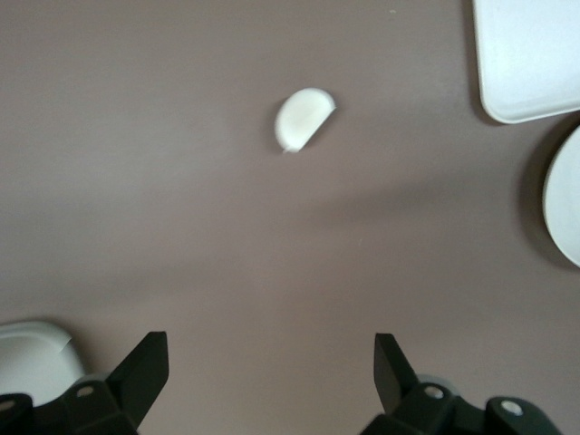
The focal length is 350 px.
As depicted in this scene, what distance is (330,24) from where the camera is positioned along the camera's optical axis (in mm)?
355

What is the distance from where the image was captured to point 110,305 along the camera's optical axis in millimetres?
422

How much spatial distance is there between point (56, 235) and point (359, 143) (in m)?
0.359

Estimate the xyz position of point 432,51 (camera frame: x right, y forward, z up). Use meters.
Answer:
(0.145, 0.361, 0.177)

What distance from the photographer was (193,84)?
1.201 ft

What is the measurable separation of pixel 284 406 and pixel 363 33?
17.88 inches

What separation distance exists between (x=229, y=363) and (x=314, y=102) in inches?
12.91

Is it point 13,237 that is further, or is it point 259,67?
point 13,237

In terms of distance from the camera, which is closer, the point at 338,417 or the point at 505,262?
the point at 505,262

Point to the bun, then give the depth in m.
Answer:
[303, 119], 0.345 m

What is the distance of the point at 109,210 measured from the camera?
1.297 feet

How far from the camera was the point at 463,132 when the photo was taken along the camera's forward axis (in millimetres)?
381

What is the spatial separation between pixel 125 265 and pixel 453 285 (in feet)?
1.284

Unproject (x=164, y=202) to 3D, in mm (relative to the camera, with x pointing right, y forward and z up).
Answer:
(-144, 394, 21)

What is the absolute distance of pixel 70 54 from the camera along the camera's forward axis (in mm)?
358

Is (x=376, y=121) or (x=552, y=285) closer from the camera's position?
(x=376, y=121)

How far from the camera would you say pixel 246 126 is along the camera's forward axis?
1.236ft

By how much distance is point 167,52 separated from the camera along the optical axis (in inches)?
14.12
